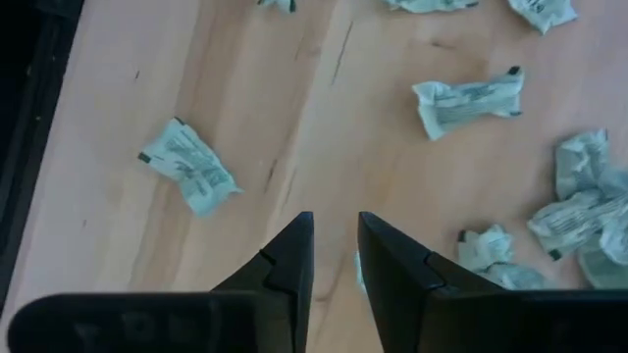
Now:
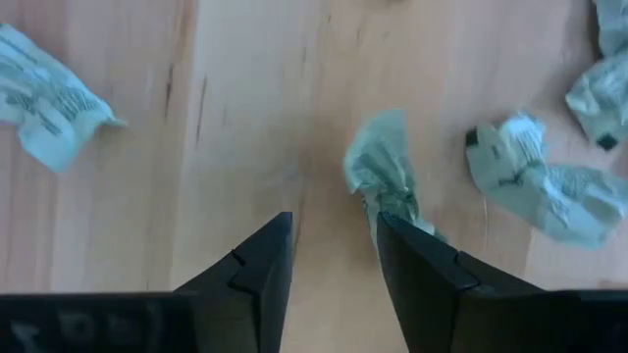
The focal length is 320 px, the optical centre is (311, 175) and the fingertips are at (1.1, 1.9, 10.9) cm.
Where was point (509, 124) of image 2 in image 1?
[487, 232]
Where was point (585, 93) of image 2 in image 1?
[541, 221]
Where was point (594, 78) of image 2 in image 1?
[548, 213]
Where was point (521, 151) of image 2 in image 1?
[491, 253]
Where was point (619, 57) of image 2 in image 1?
[566, 202]
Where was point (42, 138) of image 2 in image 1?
[195, 196]
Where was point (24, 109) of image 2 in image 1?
[184, 174]
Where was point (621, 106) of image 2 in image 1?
[564, 234]
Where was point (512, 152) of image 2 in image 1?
[486, 253]
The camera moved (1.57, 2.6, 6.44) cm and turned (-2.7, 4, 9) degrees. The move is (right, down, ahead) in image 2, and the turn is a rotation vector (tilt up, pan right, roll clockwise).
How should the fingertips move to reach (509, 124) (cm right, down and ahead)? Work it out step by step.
Same point in image 1: (487, 232)
Lens distortion: small
With the camera's turn undone = (487, 232) rotated by (2.7, -4, -9) degrees = (463, 190)
Parallax in y = 190 − 124 = 66 px
Pixels from centre = 190 − 175 = 15 px
Depth = (focal length × move down − pixels from centre × move ahead) / parallax = (320 × 2.6 − 15 × 6.44) / 66 = (832 − 96.6) / 66 = 735.4 / 66 = 11.1 cm
Right of the camera = (x − centre x) × depth / focal length = (509 − 311) × 11.1 / 320 = 6.9 cm
Down from the camera = (y − centre y) × depth / focal length = (124 − 175) × 11.1 / 320 = -1.8 cm
From the fingertips = (right, down, depth) − fingertips = (6.9, -1.8, 11.1) − (1.1, 1.9, 10.9) = (5.8, -3.7, 0.2) cm
Between the fingers? no
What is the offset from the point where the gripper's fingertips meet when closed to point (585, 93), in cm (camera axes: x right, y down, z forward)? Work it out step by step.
Same point in image 1: (541, 221)
Lens distortion: small
With the camera's turn undone = (541, 221) rotated by (2.7, -4, -9) degrees = (511, 171)
Parallax in y = 171 − 93 = 78 px
Pixels from centre = 171 − 175 = -4 px
Depth = (focal length × move down − pixels from centre × move ahead) / parallax = (320 × 2.6 − (-4) × 6.44) / 78 = (832 − (-25.76)) / 78 = 857.76 / 78 = 11.0 cm
Right of the camera ≈ 9.6 cm
Down from the camera ≈ -2.9 cm
From the fingertips = (right, down, depth) − fingertips = (9.6, -2.9, 11.0) − (1.1, 1.9, 10.9) = (8.5, -4.8, 0.1) cm
Between the fingers? no
